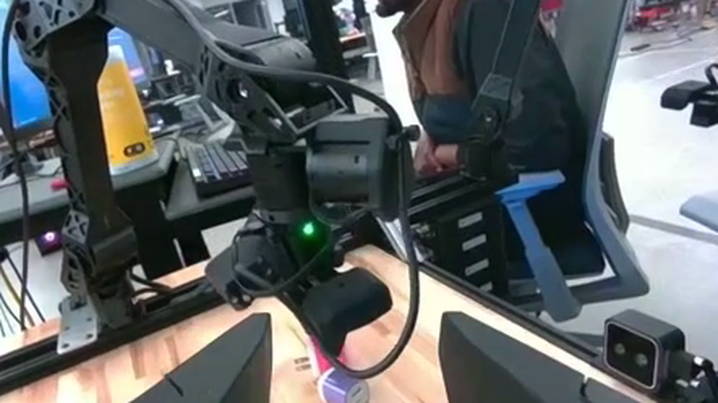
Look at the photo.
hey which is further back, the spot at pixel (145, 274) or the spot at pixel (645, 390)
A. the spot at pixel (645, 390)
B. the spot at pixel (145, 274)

B

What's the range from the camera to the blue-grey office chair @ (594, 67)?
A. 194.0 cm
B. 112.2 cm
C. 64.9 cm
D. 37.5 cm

B

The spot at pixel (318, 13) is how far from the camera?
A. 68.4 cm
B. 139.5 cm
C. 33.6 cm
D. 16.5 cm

A

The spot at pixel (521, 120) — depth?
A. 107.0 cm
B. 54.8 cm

A

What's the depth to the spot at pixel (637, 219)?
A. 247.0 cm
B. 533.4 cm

A

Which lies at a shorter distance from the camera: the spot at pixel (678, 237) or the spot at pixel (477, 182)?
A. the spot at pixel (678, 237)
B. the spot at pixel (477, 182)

B

